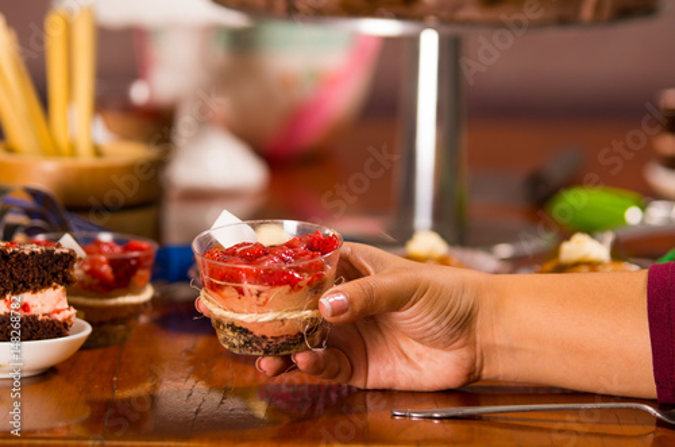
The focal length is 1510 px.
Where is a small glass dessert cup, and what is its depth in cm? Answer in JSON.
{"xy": [266, 284], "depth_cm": 74.7}
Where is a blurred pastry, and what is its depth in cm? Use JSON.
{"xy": [585, 257], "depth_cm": 93.7}
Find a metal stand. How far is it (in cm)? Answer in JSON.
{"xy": [432, 139], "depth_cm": 111.7}
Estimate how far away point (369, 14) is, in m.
1.00
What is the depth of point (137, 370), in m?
0.85
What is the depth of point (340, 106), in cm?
141.4
